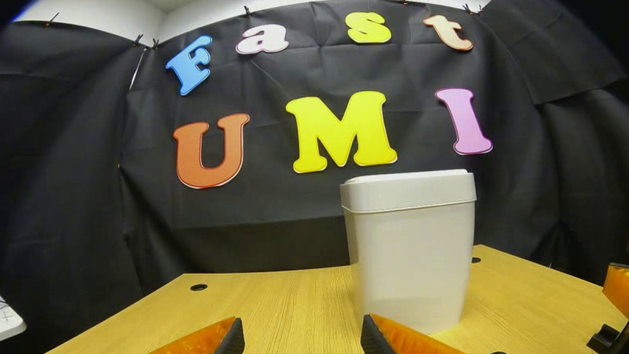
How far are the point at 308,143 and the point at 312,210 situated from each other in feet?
0.813

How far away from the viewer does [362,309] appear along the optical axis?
12.62 inches

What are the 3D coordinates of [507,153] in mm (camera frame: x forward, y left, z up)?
(718, -705, 139)

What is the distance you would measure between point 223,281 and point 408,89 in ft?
3.175

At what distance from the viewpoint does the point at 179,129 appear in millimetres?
832

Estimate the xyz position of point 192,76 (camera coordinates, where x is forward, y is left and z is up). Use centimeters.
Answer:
(87.4, 48.7, 50.1)

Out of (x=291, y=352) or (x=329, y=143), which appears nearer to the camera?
(x=291, y=352)

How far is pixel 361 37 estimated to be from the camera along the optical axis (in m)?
0.873

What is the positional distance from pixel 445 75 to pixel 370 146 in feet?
1.569

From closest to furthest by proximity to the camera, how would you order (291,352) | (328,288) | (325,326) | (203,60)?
(291,352), (325,326), (328,288), (203,60)

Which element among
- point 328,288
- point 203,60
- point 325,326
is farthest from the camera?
point 203,60

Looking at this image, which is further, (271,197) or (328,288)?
(271,197)

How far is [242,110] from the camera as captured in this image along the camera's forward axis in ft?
2.782

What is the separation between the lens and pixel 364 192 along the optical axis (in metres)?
0.308

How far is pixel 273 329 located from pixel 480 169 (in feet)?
2.777

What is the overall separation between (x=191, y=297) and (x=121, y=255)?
0.417m

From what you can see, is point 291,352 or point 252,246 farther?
point 252,246

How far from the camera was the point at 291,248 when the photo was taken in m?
0.747

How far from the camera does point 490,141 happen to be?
0.740 meters

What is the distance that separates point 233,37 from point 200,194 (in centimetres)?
78.9

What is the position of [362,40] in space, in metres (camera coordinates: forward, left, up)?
(0.871, -0.195, 0.649)

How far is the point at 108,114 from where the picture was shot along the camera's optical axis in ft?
2.367

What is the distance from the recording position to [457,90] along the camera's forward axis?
76.8cm
